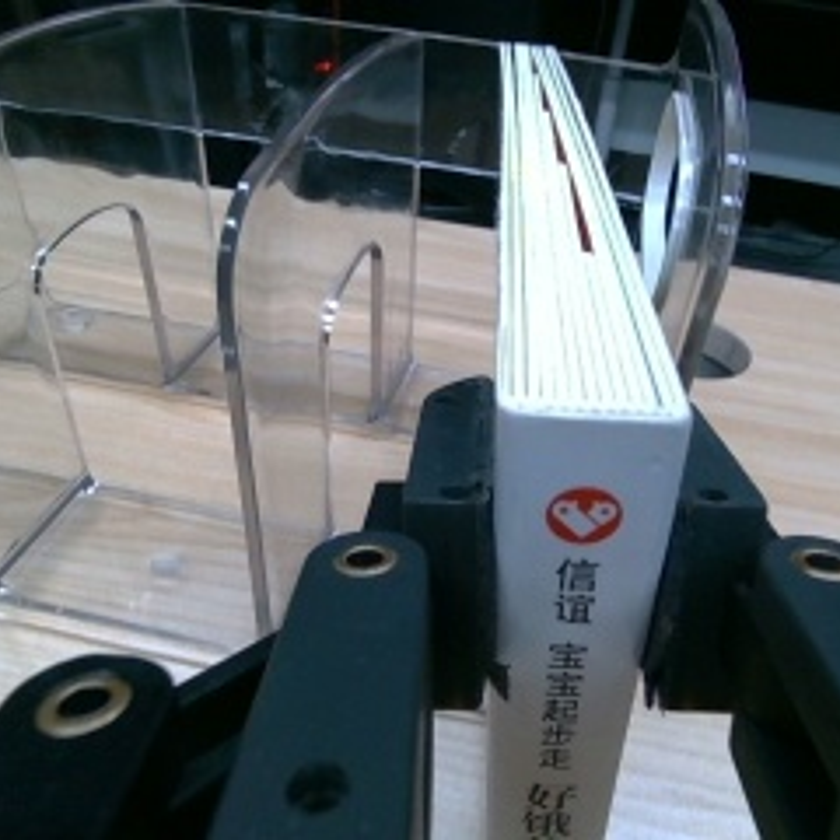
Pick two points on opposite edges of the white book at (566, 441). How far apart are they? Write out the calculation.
Physical span ≈ 1.7 cm
Opposite edges: (493, 440), (686, 444)
Apparent span = sqrt((686 - 493)^2 + (444 - 440)^2) = 193 px
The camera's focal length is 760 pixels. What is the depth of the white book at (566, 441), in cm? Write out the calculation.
Distance = focal length * physical span / apparent span = 760 * 1.7 / 193 = 6.7 cm
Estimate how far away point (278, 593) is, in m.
0.19
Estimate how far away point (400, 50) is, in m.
0.20
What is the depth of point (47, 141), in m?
0.20
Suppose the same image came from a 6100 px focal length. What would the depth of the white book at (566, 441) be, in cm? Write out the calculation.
Distance = focal length * physical span / apparent span = 6100 * 1.7 / 193 = 53.7 cm
